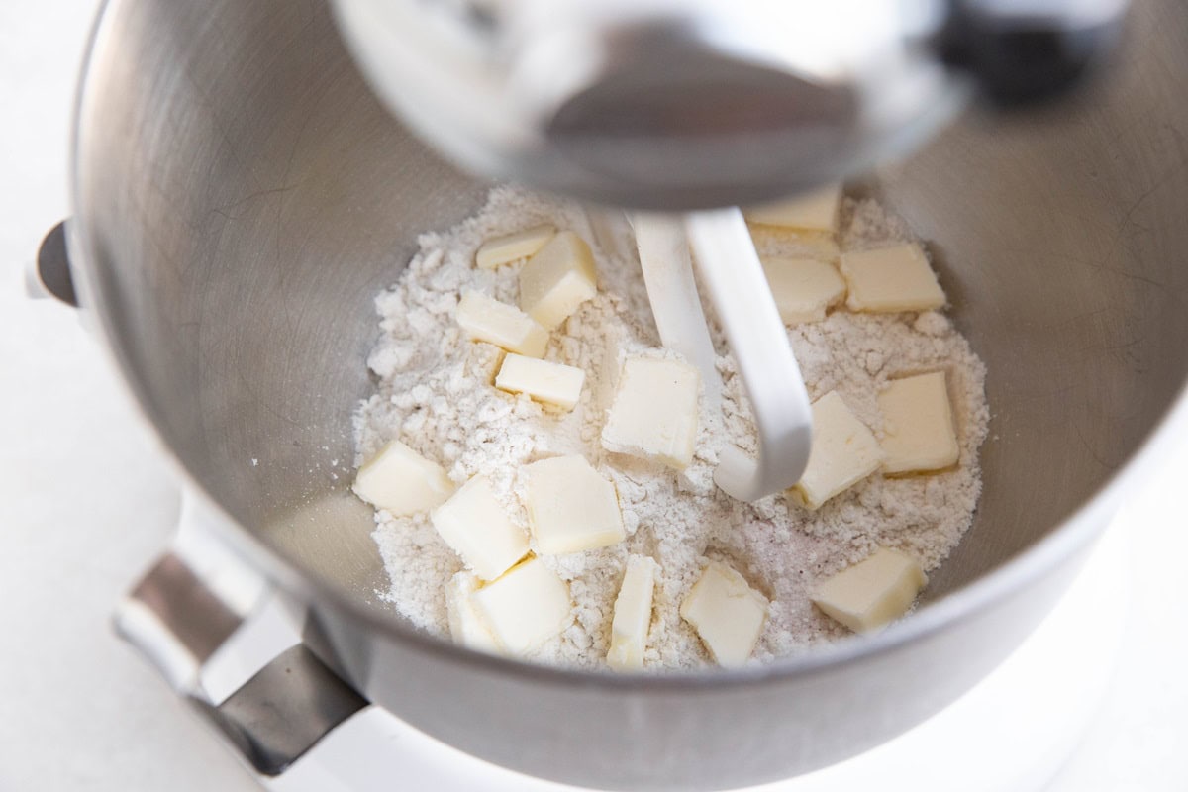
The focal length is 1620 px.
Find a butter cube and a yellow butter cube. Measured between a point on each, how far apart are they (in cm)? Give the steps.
Butter cube: pixel (837, 452), depth ≈ 43.0 cm
Yellow butter cube: pixel (872, 590), depth ≈ 40.8 cm
Difference in the image plane ≈ 3.4 cm
Depth difference = 43.0 - 40.8 = 2.2 cm
Straight-line distance = √(difference in the image plane² + depth difference²) = √(3.4² + 2.2²) = 4.0 cm
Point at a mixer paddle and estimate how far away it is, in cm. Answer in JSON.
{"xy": [750, 352], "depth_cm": 37.9}
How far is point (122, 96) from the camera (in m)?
0.355
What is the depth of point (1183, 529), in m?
0.427
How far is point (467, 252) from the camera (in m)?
0.480
